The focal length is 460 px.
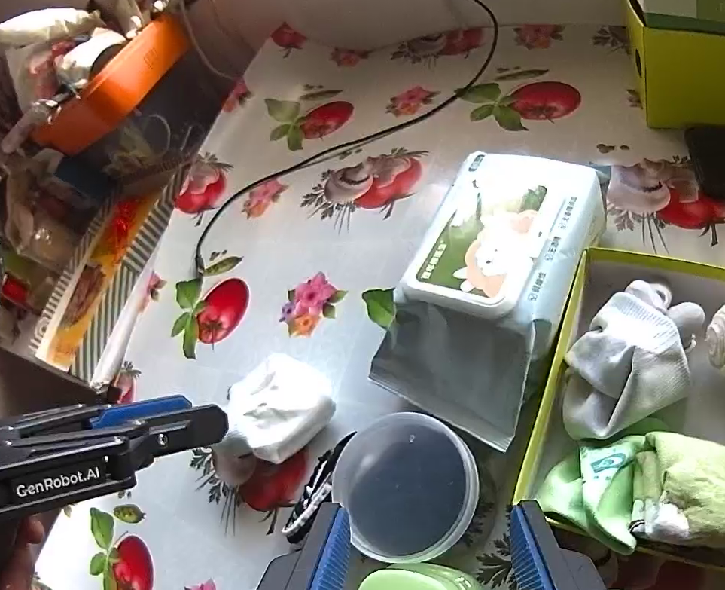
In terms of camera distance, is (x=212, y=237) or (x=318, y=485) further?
(x=212, y=237)

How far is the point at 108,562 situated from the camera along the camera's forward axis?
0.342 meters

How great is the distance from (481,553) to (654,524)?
103 mm

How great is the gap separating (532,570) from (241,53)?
2.382 feet

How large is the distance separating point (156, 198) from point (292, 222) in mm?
332

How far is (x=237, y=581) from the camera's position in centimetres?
27.0

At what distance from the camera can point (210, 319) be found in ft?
1.387

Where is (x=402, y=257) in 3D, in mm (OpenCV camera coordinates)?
(29, -28, 346)

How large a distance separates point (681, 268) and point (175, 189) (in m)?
0.589

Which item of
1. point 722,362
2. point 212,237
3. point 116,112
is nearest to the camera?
point 722,362

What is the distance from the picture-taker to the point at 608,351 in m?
0.192

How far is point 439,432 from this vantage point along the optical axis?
19.8 cm

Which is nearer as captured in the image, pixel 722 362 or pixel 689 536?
pixel 689 536

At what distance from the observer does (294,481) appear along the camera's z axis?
0.950 feet

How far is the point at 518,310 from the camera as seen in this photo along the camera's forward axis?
21.0 cm

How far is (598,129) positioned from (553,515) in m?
0.309

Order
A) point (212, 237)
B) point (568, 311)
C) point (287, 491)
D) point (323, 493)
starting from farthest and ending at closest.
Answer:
point (212, 237) → point (287, 491) → point (323, 493) → point (568, 311)

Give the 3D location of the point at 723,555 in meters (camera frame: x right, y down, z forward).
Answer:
(0.159, 0.108, 0.133)

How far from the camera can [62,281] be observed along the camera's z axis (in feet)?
2.171

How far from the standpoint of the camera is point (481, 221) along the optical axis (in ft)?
0.802

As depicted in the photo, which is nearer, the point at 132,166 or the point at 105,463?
the point at 105,463

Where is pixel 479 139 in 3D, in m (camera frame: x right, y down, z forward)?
(0.097, -0.140, 0.385)

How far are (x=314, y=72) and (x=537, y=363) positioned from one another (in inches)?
20.18
